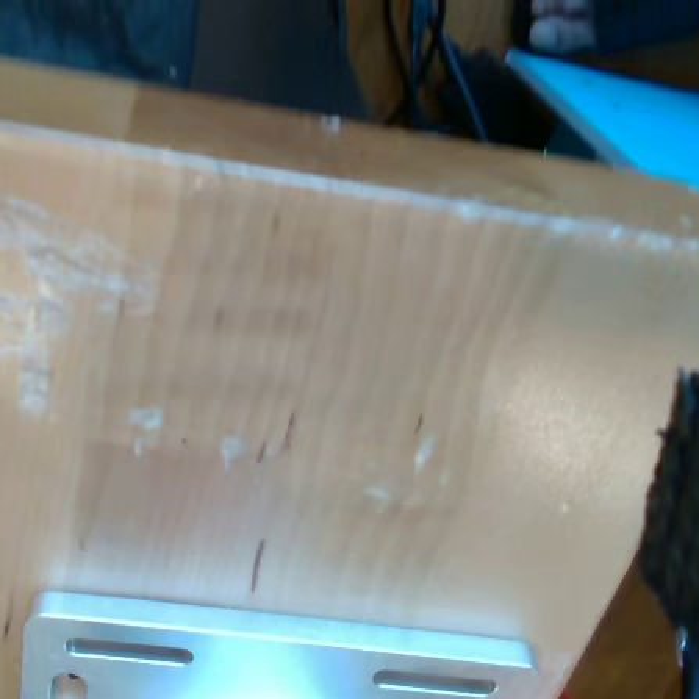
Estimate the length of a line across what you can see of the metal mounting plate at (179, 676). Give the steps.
True size ≈ 13.2 cm
Edges: (22, 671), (535, 671)
Apparent size = 535 − 22 = 513 px
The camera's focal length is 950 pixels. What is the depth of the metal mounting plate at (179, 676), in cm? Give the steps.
Distance = focal length × true size / apparent size = 950 × 13.2 / 513 = 24.4 cm
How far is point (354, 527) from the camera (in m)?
0.229
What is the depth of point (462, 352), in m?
0.204
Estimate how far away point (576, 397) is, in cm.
21.1
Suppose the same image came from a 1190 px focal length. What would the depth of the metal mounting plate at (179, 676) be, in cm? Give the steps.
Distance = focal length × true size / apparent size = 1190 × 13.2 / 513 = 30.6 cm
